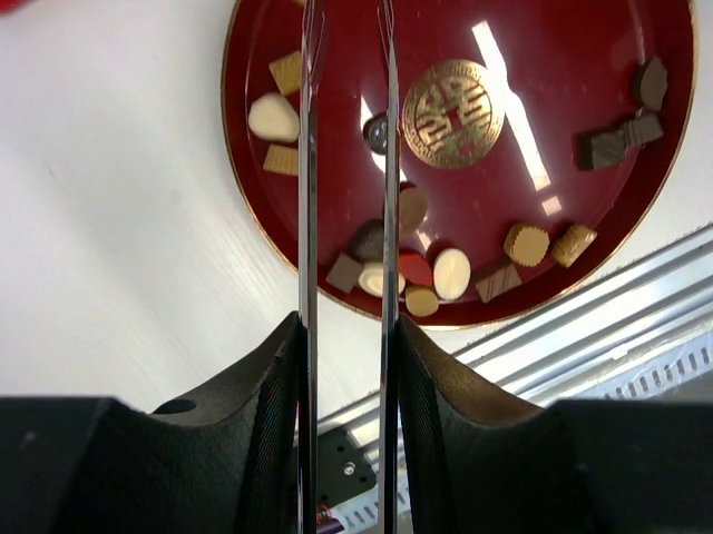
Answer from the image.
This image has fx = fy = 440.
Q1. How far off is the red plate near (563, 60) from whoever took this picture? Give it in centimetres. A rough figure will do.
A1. about 29cm

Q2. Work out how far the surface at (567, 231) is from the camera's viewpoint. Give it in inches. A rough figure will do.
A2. about 13in

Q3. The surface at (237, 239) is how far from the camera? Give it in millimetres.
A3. about 322mm

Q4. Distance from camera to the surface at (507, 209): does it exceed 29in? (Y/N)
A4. N

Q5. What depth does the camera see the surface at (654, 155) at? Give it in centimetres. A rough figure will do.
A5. about 30cm

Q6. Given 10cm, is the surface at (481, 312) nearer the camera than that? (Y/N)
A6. N

